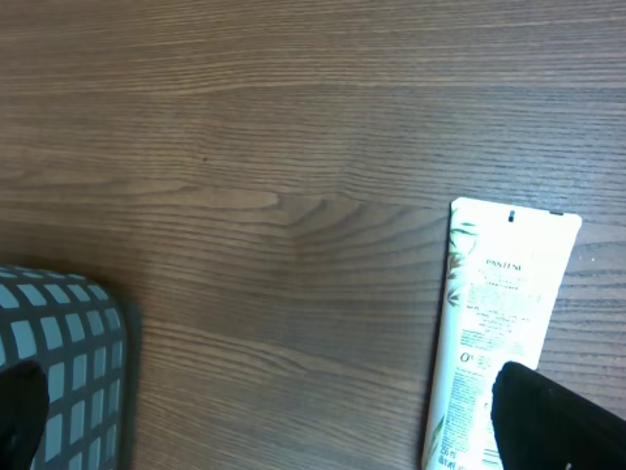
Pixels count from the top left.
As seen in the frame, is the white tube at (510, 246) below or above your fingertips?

In the frame, the white tube at (510, 246) is above the fingertips.

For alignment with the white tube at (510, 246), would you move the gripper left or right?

Compared with the jaws, the white tube at (510, 246) is off to the right.

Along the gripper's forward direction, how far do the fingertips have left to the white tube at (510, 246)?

The forward distance from the fingertips along the tool axis to the white tube at (510, 246) is 17.7 cm.

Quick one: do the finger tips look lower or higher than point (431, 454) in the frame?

In the frame, the finger tips appear higher than point (431, 454).

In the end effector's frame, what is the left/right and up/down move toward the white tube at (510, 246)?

To line the gripper up with the white tube at (510, 246) in its own frame, it should move 16.4 cm to the right and 5.6 cm down.

